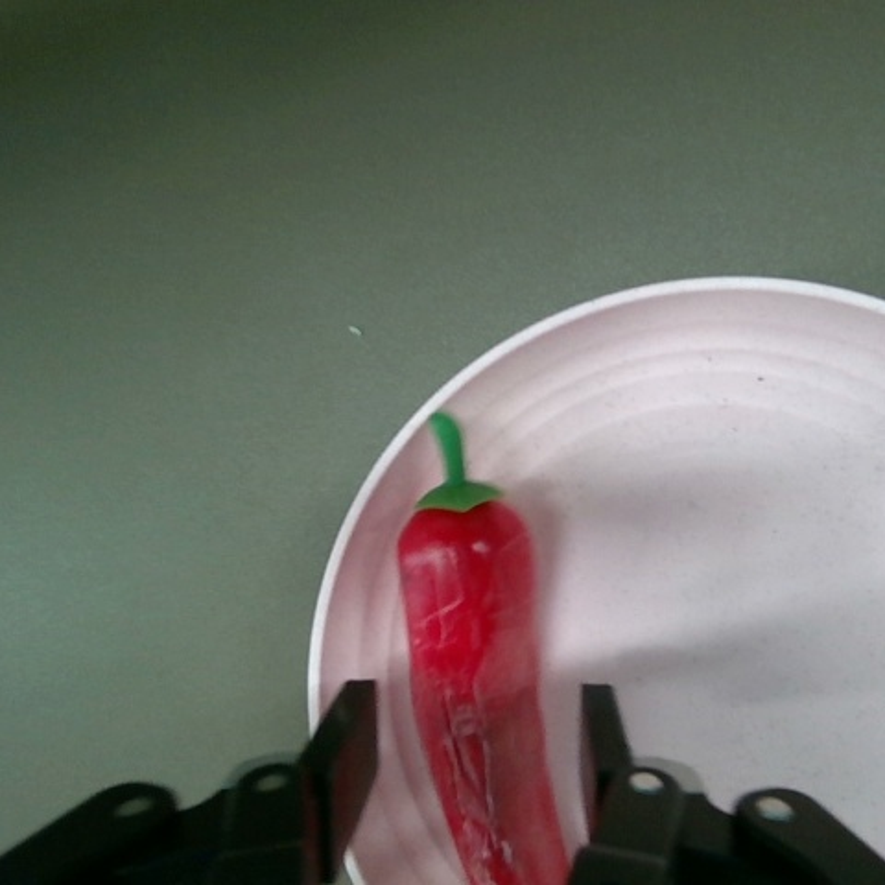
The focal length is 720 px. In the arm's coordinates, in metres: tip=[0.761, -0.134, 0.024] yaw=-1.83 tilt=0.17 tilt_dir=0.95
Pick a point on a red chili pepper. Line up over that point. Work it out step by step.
Red chili pepper: at (472, 635)
Going straight down, the gripper lands at: (477, 720)
Gap right in the picture ≈ 0.000 m
Gap up in the picture ≈ 0.021 m
Picture right, in the arm's axes = (cos(yaw), sin(yaw)) = (cos(-1.83), sin(-1.83)) = (-0.256, -0.967)
Picture up, in the arm's axes = (-sin(yaw), cos(yaw)) = (0.967, -0.256)
Move = gap right · picture right + gap up · picture up = 0.000 · (-0.256, -0.967) + 0.021 · (0.967, -0.256) = (0.020, -0.005) m
Goal = tip + move = (0.761, -0.134) + (0.020, -0.005) = (0.781, -0.139) m
Distance to move = √(0.020² + (-0.005)²) = 0.021 m
Lined up to begin with (within 0.02 m)? 0.021 ≥ 0.02, so no
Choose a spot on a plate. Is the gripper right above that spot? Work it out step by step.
Plate: at (812, 555)
Going straight down, the gripper lands at: (477, 720)
Gap right in the picture ≈ 0.079 m
Gap up in the picture ≈ 0.034 m
Picture right, in the arm's axes = (cos(yaw), sin(yaw)) = (cos(-1.83), sin(-1.83)) = (-0.256, -0.967)
Picture up, in the arm's axes = (-sin(yaw), cos(yaw)) = (0.967, -0.256)
Move = gap right · picture right + gap up · picture up = 0.079 · (-0.256, -0.967) + 0.034 · (0.967, -0.256) = (0.013, -0.085) m
Goal = tip + move = (0.761, -0.134) + (0.013, -0.085) = (0.774, -0.219) m
Distance to move = √(0.013² + (-0.085)²) = 0.086 m
Lined up (within 0.02 m)? 0.086 ≥ 0.02, so no
